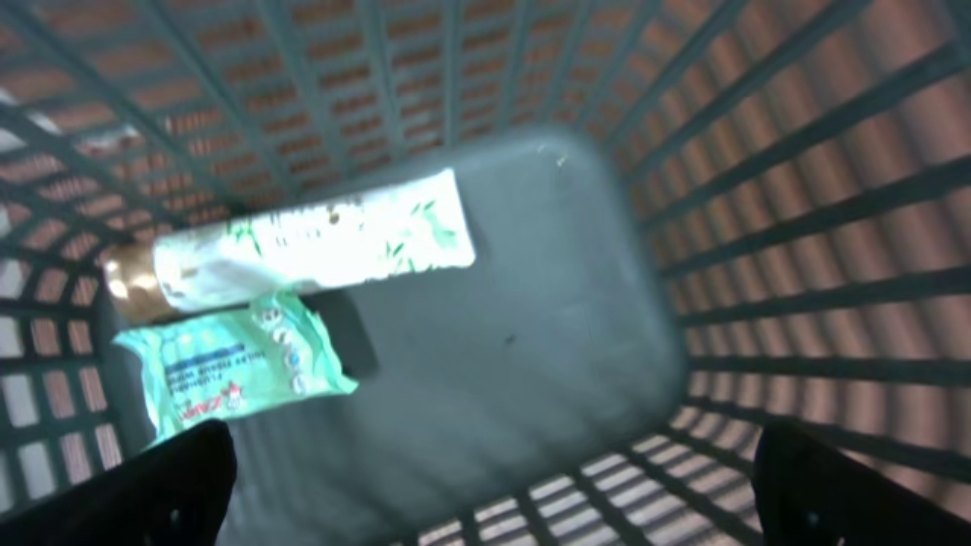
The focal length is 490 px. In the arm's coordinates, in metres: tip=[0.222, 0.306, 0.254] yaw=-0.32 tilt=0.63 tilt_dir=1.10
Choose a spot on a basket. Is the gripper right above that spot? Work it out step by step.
Basket: pixel (634, 232)
Spot straight below the gripper: (446, 384)
Offset right in the picture ~ 0.131 m
Offset up in the picture ~ 0.104 m
Picture right, in the arm's axes = (cos(yaw), sin(yaw)) = (cos(-0.32), sin(-0.32)) = (0.949, -0.315)
Picture up, in the arm's axes = (-sin(yaw), cos(yaw)) = (0.315, 0.949)
Move = offset right * picture right + offset up * picture up = 0.131 * (0.949, -0.315) + 0.104 * (0.315, 0.949) = (0.157, 0.057) m
Goal = tip + move = (0.222, 0.306) + (0.157, 0.057) = (0.379, 0.363) m
Length of the move = sqrt(0.157**2 + 0.057**2) = 0.167 m
Lined up (within 0.02 m)? 0.167 >= 0.02, so no
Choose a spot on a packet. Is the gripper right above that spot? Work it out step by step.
Packet: pixel (234, 363)
Spot straight below the gripper: (446, 384)
Offset right in the picture ~ -0.126 m
Offset up in the picture ~ 0.013 m
Picture right, in the arm's axes = (cos(yaw), sin(yaw)) = (cos(-0.32), sin(-0.32)) = (0.949, -0.315)
Picture up, in the arm's axes = (-sin(yaw), cos(yaw)) = (0.315, 0.949)
Move = offset right * picture right + offset up * picture up = -0.126 * (0.949, -0.315) + 0.013 * (0.315, 0.949) = (-0.115, 0.052) m
Goal = tip + move = (0.222, 0.306) + (-0.115, 0.052) = (0.107, 0.358) m
Length of the move = sqrt((-0.115)**2 + 0.052**2) = 0.126 m
Lined up (within 0.02 m)? 0.126 >= 0.02, so no
